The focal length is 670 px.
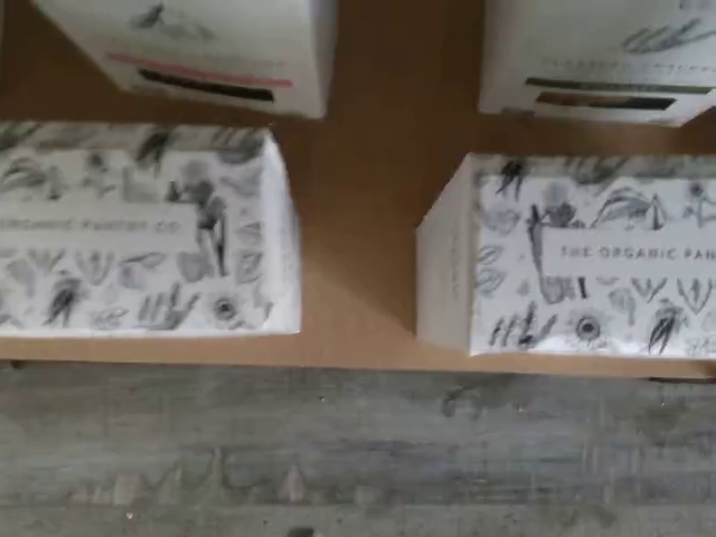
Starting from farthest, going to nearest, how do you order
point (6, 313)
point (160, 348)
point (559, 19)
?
point (160, 348) > point (559, 19) > point (6, 313)

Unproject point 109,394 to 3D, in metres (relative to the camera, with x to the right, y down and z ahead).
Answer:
(-0.171, 0.075, 0.449)

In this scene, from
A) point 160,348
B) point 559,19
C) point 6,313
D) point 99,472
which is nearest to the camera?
point 6,313

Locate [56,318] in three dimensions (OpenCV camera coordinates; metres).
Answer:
(-0.094, 0.011, 0.205)

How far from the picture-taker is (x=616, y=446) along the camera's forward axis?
461mm

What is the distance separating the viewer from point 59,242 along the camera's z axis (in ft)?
0.669

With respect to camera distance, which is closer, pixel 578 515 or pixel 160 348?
pixel 160 348

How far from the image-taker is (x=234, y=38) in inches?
11.47

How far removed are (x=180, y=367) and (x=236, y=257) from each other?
27.1 centimetres

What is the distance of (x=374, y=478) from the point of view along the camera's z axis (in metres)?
0.451

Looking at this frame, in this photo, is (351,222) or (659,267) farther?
(351,222)

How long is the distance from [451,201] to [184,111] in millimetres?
212

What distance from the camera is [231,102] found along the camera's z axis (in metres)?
0.380

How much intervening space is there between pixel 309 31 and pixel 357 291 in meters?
0.157

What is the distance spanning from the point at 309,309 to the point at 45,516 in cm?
22.7

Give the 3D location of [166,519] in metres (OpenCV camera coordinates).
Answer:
(-0.131, 0.155, 0.442)

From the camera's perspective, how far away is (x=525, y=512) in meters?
0.453

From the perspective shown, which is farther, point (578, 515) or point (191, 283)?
point (578, 515)

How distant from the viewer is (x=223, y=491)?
44.6 centimetres

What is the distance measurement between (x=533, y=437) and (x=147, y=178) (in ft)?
1.115

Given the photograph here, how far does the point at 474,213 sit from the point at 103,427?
33.7cm

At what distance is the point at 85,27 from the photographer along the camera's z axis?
0.300 metres

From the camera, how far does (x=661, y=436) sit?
0.463 meters
